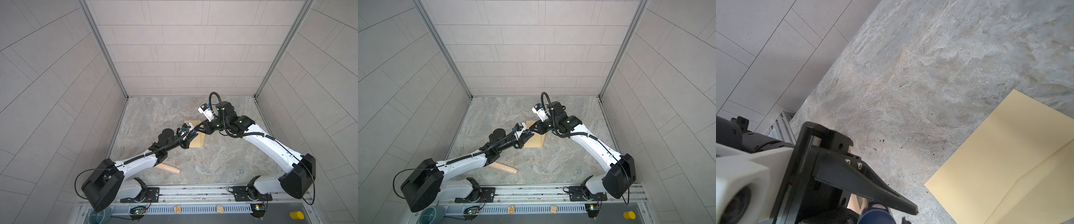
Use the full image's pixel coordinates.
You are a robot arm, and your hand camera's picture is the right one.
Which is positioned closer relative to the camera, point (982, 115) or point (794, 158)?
point (794, 158)

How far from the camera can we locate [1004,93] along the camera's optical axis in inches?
13.10

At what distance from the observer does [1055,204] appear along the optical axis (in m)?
0.245

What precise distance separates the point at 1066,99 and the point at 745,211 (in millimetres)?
396

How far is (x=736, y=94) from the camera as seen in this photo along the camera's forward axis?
0.527 metres

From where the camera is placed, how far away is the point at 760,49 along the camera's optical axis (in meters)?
0.519

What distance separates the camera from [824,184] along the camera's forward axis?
0.447 ft

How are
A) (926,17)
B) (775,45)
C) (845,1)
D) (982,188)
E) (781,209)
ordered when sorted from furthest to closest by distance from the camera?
(845,1) → (775,45) → (926,17) → (982,188) → (781,209)

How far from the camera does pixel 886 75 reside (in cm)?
47.6

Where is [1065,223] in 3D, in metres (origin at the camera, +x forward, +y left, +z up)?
(0.234, -0.219, -0.135)

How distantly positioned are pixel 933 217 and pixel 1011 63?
0.962 feet

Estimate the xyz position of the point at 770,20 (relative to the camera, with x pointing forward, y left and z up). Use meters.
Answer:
(0.508, 0.362, 0.246)

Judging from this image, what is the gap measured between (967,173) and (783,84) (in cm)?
62.6

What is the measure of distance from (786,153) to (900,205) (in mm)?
92

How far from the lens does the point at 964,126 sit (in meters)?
0.337

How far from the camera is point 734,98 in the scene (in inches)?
20.74

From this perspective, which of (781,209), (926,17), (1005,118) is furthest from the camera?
(926,17)

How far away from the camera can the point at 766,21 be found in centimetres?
50.3

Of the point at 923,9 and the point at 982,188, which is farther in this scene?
the point at 923,9

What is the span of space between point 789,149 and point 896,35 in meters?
0.459

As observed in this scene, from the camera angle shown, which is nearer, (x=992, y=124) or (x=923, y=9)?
(x=992, y=124)

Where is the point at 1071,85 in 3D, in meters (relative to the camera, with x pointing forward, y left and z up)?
(0.297, -0.264, 0.035)

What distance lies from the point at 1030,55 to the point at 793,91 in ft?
2.221
